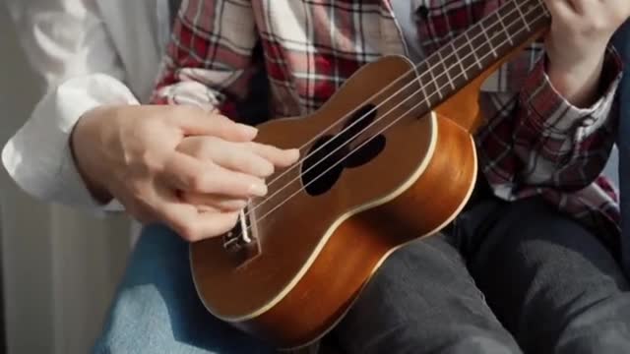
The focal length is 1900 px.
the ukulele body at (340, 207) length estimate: 24 centimeters
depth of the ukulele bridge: 143 centimeters
